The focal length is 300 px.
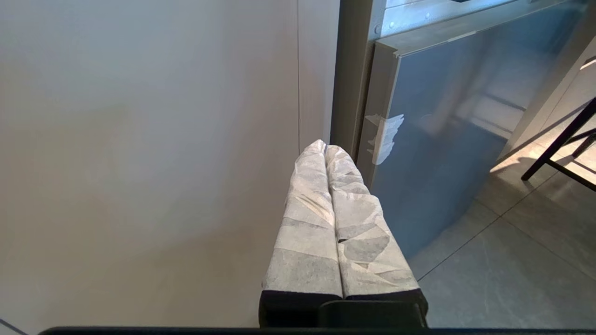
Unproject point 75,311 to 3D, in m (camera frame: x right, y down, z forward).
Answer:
(-0.326, 0.206, 0.434)

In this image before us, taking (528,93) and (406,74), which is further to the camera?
(528,93)

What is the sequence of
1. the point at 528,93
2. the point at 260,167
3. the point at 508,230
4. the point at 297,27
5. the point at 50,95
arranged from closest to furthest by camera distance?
the point at 50,95
the point at 297,27
the point at 260,167
the point at 528,93
the point at 508,230

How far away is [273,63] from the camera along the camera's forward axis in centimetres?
37.5

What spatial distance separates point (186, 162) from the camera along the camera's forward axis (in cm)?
38.5

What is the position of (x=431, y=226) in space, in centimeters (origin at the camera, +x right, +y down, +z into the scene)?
(42.3, 17.6, 95.8)

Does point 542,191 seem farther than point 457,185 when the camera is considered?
Yes

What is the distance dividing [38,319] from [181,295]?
0.672 ft

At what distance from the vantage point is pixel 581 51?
3.641 ft

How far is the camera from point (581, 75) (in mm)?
1298

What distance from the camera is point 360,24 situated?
1.371ft

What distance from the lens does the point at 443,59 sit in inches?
17.75

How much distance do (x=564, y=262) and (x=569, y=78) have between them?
0.741m

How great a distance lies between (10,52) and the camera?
23.6cm

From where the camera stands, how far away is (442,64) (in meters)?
0.456

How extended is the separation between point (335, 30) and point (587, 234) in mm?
1343

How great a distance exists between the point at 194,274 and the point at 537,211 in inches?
52.77

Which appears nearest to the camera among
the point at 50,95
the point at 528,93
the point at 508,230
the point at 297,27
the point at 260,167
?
the point at 50,95

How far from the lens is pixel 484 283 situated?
1.002 metres

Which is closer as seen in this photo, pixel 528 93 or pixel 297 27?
pixel 297 27

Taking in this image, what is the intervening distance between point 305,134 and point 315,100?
0.060 meters

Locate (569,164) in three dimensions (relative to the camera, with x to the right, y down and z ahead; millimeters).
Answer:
(1284, -31, 1415)

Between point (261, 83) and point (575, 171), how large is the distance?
1.669 metres
